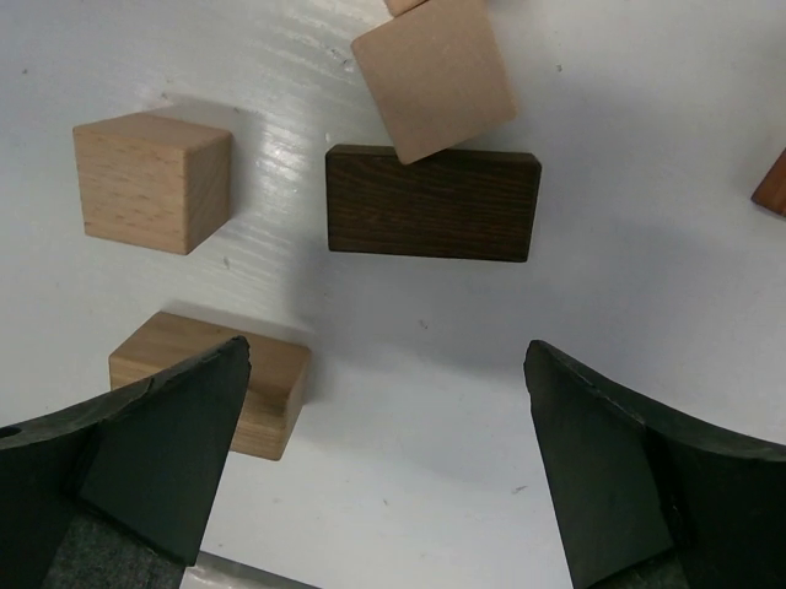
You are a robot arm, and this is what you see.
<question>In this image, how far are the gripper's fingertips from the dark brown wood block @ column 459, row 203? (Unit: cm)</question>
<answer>5.0 cm</answer>
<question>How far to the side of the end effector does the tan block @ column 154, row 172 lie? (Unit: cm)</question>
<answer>5.9 cm to the left</answer>
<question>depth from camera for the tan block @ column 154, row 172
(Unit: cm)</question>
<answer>12.3 cm</answer>
